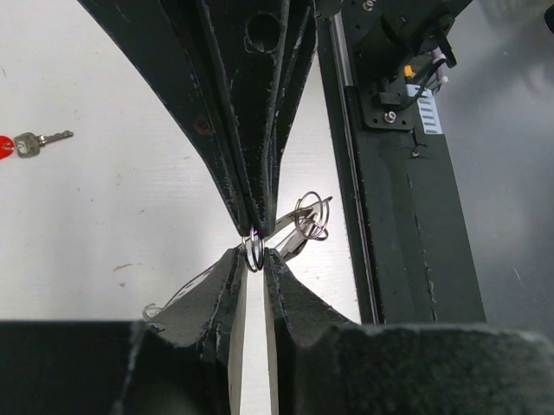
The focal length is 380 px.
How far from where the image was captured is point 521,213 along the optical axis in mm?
493

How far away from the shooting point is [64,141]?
0.357 m

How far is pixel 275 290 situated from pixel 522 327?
0.462 m

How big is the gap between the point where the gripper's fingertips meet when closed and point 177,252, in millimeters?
227

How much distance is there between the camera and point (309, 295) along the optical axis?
0.097 metres

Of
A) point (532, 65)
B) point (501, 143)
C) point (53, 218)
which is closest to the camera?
point (53, 218)

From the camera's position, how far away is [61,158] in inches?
13.85

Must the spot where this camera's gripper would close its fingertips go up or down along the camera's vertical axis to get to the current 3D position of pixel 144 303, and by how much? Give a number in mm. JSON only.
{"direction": "down", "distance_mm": 68}

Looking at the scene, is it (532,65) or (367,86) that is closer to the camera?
(367,86)

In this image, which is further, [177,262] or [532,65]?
[532,65]

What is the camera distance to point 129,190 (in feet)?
1.184

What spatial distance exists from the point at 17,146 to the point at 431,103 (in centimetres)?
48.4

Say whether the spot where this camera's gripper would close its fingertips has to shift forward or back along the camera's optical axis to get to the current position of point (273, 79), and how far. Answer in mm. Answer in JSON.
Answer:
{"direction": "back", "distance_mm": 52}

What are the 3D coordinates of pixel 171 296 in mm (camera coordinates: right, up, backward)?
(-98, -82, -344)

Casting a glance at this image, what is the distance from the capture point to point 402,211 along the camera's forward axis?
1.446 feet

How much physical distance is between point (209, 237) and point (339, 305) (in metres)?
0.149

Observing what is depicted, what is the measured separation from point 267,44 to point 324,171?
0.341 metres

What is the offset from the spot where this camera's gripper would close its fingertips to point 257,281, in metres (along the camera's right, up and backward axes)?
(-0.011, -0.053, -0.220)

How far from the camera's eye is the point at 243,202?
13.1 cm

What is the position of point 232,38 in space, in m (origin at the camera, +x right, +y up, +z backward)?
(-0.011, 0.040, -0.088)

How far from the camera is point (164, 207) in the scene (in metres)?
0.366

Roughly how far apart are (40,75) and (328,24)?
35.3 cm

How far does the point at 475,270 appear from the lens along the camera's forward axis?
447 millimetres

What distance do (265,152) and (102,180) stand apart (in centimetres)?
29.3

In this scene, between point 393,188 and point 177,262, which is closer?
point 177,262

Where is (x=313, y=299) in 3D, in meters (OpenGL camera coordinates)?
(0.009, -0.023, -0.093)

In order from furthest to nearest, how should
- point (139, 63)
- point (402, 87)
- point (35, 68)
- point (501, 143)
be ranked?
point (501, 143) → point (402, 87) → point (35, 68) → point (139, 63)
